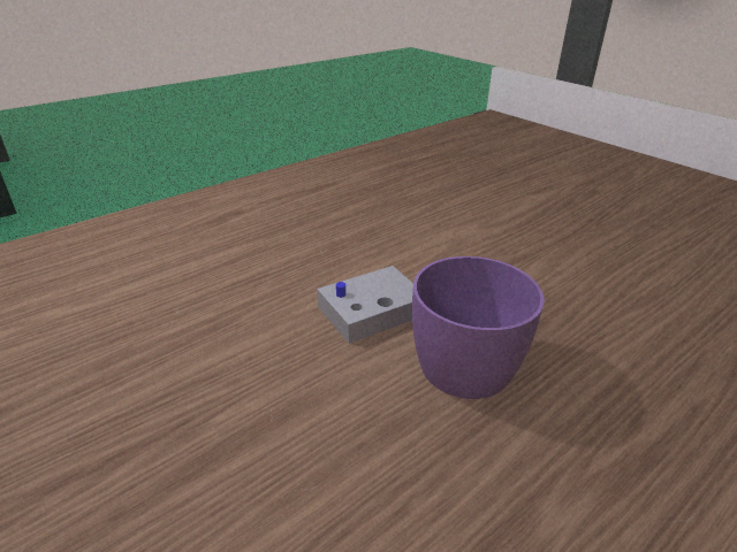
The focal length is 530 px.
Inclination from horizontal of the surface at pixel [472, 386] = 76°
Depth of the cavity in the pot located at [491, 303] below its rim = 9.4 cm
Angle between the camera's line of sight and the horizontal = 33°
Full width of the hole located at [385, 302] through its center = 1.9 cm
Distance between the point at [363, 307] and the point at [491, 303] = 14.7 cm
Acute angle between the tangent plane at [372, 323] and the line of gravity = 1°
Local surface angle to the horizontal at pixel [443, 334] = 88°
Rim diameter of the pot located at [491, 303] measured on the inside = 12.1 cm
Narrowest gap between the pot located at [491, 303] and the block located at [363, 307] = 3.8 cm
